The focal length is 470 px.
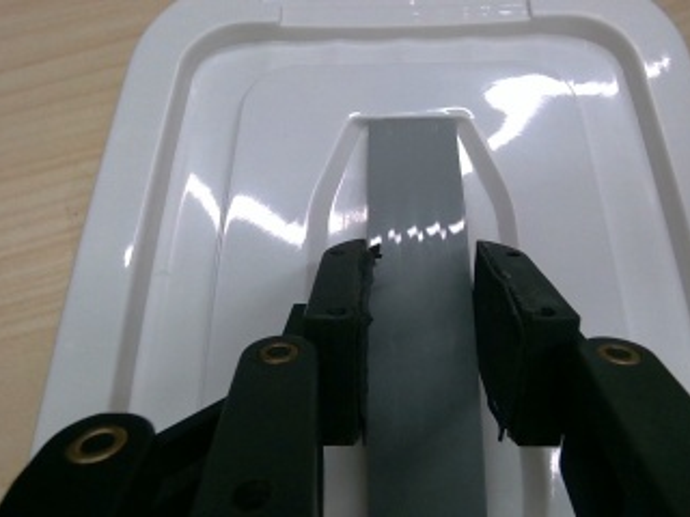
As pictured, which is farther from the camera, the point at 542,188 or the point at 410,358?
the point at 542,188

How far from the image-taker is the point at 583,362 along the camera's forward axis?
6.6 cm

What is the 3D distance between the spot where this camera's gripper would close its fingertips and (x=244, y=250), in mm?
59

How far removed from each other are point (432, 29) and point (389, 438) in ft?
0.470

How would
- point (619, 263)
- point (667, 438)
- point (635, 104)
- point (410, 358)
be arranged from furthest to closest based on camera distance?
point (635, 104) > point (619, 263) > point (410, 358) > point (667, 438)

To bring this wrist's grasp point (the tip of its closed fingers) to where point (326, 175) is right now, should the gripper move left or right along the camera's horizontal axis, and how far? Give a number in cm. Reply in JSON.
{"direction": "left", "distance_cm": 2.5}

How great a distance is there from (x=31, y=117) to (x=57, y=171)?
27mm

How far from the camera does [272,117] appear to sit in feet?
0.534

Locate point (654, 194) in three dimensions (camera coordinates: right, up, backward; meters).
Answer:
(0.101, 0.021, -0.144)

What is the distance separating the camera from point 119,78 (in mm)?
176

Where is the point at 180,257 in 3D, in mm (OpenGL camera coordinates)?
(-49, 0, -145)

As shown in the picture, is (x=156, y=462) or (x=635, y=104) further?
(x=635, y=104)

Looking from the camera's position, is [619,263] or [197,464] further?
[619,263]

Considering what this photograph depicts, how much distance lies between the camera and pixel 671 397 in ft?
0.188

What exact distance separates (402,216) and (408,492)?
0.065m

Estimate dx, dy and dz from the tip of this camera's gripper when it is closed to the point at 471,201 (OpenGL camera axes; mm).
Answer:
(20, 25, -30)

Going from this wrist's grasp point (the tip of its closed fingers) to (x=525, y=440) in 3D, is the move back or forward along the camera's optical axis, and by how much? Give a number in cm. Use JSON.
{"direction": "back", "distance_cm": 3.5}

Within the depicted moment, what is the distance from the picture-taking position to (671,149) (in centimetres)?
14.9

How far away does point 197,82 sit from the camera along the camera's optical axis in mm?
169

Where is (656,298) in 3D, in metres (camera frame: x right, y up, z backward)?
(0.092, -0.012, -0.130)

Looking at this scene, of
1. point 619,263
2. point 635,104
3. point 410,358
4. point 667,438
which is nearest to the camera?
point 667,438

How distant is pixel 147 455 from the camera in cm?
5.8

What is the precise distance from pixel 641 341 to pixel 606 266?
24 mm

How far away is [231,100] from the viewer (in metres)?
0.167

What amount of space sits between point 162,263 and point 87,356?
0.032 metres

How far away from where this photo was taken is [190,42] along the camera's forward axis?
0.168 meters

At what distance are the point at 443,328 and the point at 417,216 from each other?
32 mm
